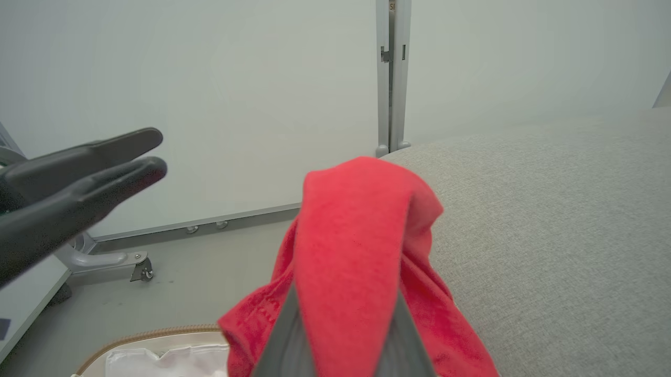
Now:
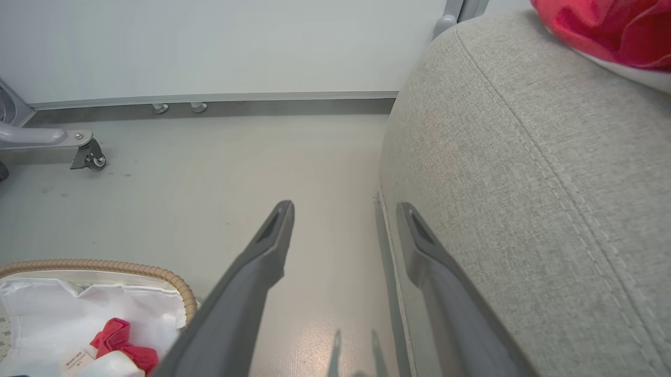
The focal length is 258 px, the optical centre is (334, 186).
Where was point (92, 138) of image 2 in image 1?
[147, 257]
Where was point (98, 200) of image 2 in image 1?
[149, 304]
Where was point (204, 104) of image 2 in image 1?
[226, 222]
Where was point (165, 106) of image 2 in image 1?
[196, 227]
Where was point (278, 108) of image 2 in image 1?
[280, 216]
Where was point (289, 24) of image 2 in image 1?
[285, 165]
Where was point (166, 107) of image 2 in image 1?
[196, 228]
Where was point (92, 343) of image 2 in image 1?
out of view
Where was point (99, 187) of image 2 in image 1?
[149, 294]
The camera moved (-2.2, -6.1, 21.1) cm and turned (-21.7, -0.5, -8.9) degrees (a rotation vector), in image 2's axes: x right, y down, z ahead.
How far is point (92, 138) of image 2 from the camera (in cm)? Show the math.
Match in image 1: (147, 257)
Lens distortion: too large to triangulate
Depth by eye ≈ 52.5 cm
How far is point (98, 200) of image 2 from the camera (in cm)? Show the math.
Match in image 1: (149, 304)
Lens distortion: too large to triangulate
Depth by eye ≈ 50.9 cm
